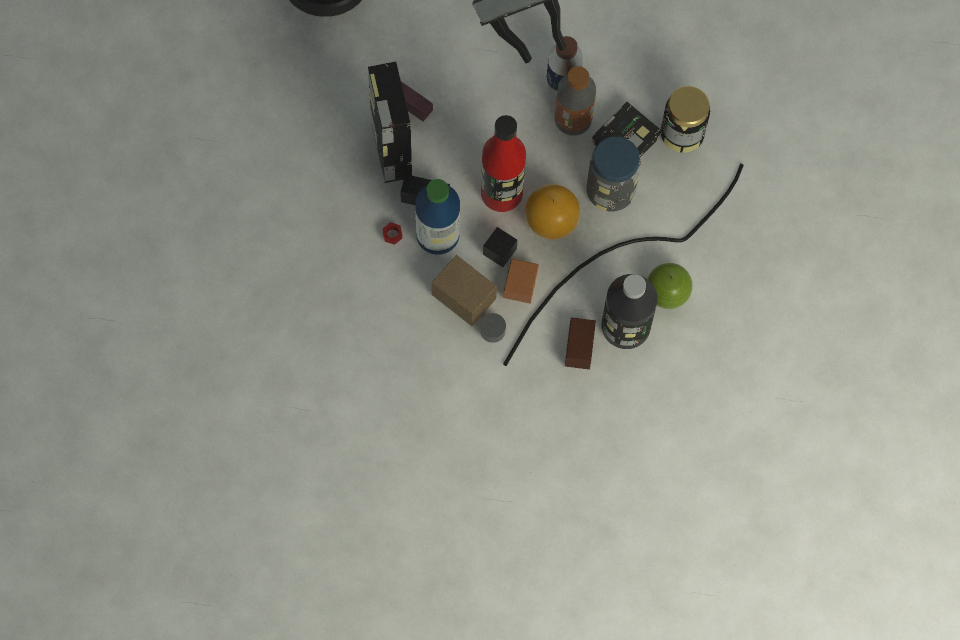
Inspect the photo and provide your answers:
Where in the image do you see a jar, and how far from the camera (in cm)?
(685,119), 338.0 cm

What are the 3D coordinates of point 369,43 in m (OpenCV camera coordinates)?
(-0.160, -0.401, 3.524)

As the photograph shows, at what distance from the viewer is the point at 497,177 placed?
3.324 meters

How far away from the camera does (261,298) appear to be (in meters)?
3.389

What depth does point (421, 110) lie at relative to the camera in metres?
3.460

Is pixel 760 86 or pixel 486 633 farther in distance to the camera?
pixel 760 86

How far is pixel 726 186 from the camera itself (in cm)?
345.6

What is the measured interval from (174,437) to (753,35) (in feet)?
3.355

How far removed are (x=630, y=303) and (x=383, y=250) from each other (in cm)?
38.4

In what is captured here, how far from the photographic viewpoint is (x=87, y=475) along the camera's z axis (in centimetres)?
329.9

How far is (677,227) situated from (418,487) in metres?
0.528

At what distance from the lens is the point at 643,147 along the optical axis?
11.315 feet

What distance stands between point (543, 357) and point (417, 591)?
0.374 meters

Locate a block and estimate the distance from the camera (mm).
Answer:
[520,281], 3372 mm

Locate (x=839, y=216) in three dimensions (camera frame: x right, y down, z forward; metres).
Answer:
(0.510, -0.147, 3.444)

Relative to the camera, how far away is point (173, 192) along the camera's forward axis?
344.0 centimetres

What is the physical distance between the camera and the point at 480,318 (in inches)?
133.21
